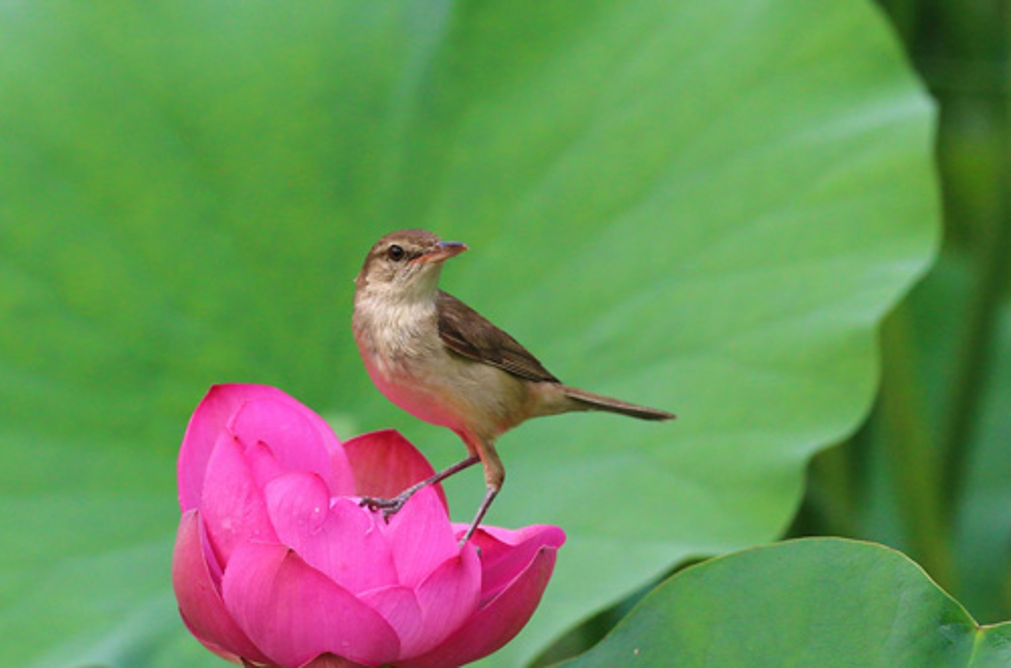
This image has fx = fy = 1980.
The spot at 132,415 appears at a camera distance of one hundred one centimetres.
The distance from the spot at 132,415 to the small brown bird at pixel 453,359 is twenty-seven centimetres.
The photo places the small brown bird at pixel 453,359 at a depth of eighty centimetres.
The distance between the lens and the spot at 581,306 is one hundred six centimetres.
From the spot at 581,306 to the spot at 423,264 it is twenty-seven centimetres.
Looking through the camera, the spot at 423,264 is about eighty centimetres away.
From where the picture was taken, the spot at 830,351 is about one hundred four centimetres away.
